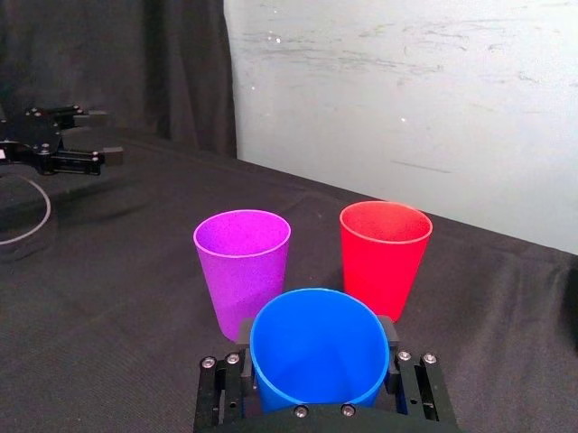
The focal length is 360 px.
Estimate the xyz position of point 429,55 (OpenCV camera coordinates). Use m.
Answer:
(0.248, -0.303, 0.641)

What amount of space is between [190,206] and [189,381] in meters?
0.27

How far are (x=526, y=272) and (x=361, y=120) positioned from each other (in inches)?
20.20

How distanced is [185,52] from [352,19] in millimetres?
398

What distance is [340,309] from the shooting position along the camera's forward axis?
178mm

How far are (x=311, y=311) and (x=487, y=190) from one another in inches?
23.99

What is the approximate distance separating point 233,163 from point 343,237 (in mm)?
391

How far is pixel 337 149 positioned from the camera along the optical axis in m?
0.83

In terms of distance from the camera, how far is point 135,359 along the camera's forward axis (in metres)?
0.24

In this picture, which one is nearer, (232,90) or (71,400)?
(71,400)

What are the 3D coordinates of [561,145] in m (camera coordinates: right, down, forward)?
(0.437, -0.125, 0.573)

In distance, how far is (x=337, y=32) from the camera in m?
0.72

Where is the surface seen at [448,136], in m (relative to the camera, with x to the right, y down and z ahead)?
(0.296, -0.163, 0.672)

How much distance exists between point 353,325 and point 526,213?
612mm

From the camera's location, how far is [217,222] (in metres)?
0.26

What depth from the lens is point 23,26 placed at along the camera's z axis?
67.1cm

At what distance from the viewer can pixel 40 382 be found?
0.741 feet

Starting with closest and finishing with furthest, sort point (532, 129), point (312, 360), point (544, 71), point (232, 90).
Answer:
point (312, 360) < point (544, 71) < point (532, 129) < point (232, 90)

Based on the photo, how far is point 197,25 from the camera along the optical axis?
81.6 centimetres

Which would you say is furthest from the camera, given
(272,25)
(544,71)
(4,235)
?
(272,25)

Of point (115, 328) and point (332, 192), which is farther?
point (332, 192)

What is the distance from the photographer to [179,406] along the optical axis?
212 millimetres
